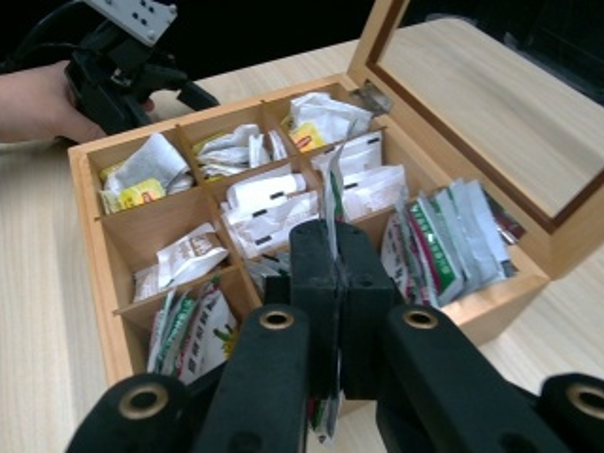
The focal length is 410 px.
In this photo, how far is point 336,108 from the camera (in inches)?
12.49

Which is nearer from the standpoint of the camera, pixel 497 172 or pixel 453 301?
pixel 453 301

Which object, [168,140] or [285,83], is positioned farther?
[285,83]

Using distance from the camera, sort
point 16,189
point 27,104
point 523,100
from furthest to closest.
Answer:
point 523,100 > point 16,189 > point 27,104

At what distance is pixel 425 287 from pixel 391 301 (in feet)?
0.479

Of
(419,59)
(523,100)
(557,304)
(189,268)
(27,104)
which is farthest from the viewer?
(419,59)

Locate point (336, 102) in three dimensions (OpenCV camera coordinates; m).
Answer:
(0.027, -0.097, 0.321)

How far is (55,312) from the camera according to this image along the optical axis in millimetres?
290

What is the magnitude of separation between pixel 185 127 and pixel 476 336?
24.9cm

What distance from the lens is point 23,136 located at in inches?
13.46

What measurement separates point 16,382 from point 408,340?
292 mm

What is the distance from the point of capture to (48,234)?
0.333 meters

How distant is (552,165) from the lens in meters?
0.393

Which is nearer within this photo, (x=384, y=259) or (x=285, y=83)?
(x=384, y=259)

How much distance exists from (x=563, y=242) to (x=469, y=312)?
65 millimetres

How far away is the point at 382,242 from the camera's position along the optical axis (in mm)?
270

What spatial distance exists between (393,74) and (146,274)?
243 mm

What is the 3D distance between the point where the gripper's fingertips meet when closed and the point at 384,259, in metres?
0.157

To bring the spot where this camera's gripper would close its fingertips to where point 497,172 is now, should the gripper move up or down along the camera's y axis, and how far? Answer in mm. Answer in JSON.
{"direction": "up", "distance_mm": 40}

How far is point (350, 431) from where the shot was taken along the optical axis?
0.245 metres

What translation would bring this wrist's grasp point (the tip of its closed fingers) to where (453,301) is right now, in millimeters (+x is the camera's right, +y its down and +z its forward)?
(74, 33, 105)

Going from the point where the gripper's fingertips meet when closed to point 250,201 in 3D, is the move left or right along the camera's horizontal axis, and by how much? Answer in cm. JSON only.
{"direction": "left", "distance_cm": 4.0}

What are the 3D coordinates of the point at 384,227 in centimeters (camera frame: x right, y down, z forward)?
(5.2, 0.1, 26.2)

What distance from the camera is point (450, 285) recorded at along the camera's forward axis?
0.218m

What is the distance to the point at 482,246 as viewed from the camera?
0.220 m

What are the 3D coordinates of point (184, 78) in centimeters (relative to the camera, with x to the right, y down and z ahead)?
(-11.6, -14.6, 40.0)

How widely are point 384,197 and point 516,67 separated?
34.1 centimetres
